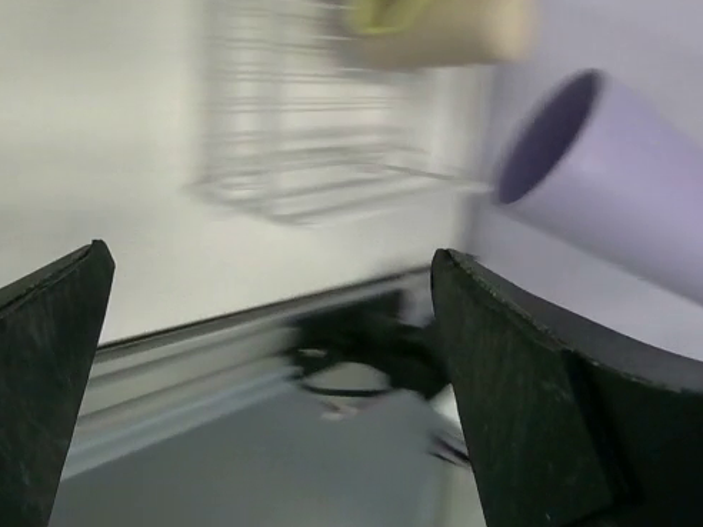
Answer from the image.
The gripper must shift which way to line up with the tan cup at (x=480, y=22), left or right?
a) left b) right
b
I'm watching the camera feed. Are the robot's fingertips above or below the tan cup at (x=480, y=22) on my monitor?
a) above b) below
b
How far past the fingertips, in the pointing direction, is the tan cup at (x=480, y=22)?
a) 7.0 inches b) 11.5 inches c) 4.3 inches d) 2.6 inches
b
